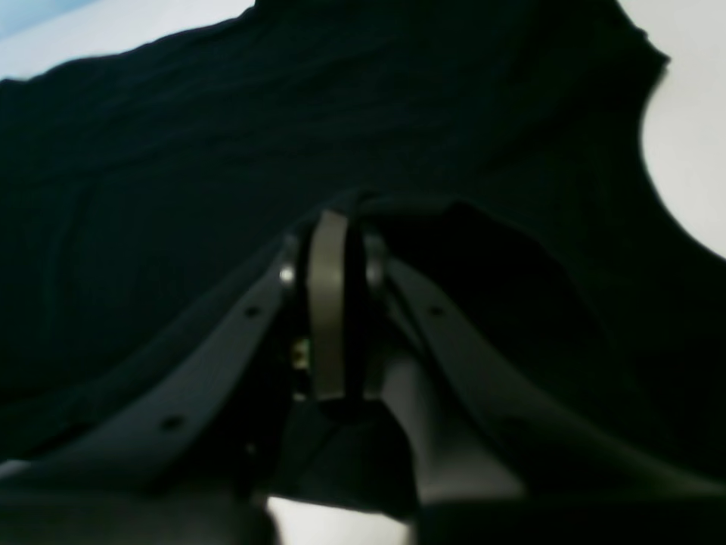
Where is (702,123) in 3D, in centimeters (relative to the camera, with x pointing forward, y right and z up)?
(23.6, 18.9, 8.3)

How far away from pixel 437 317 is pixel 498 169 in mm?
206

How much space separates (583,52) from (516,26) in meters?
0.054

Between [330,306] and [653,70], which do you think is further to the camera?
[653,70]

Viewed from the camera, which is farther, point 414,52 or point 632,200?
point 414,52

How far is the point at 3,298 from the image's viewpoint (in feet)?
1.170

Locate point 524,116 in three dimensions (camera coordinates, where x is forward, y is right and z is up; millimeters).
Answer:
(271, 104, 101)

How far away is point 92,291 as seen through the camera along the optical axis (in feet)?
1.055

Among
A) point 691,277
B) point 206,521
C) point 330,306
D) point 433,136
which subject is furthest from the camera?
point 433,136

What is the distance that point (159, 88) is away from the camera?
410mm

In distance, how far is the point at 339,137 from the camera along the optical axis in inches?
12.37

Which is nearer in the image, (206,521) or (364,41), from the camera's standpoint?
(206,521)

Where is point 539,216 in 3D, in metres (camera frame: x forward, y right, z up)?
(0.241, 0.101, 0.032)

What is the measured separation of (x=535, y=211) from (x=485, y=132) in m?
0.068

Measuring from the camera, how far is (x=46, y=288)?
33.8cm

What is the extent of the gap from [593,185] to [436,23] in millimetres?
189

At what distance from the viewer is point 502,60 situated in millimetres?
296

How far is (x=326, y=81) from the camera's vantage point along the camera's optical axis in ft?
1.127

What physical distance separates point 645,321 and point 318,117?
0.258 m

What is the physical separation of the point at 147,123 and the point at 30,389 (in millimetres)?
251

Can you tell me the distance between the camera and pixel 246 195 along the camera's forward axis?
0.319 meters

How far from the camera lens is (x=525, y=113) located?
0.272m

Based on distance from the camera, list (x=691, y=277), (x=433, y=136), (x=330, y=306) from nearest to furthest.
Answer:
1. (x=330, y=306)
2. (x=691, y=277)
3. (x=433, y=136)
